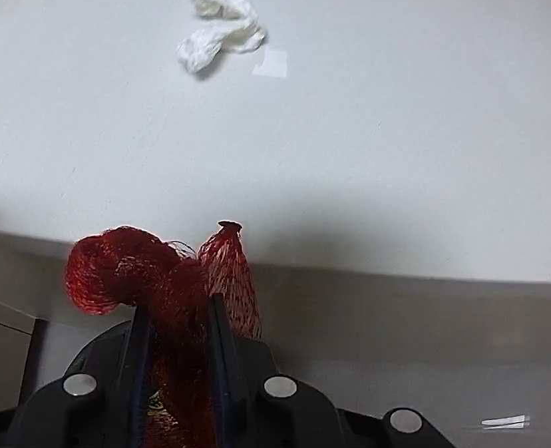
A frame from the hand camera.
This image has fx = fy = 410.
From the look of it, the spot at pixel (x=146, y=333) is nine centimetres from the camera.
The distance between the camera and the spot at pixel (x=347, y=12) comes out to twenty-eight centimetres.
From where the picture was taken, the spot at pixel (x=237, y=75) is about twenty-five centimetres away.
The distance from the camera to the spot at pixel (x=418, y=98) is twenty-five centimetres.
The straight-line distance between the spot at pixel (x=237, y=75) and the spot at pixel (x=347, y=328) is twenty-nine centimetres.
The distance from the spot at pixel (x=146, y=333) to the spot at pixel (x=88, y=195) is fifteen centimetres.
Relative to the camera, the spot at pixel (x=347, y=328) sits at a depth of forty-two centimetres.
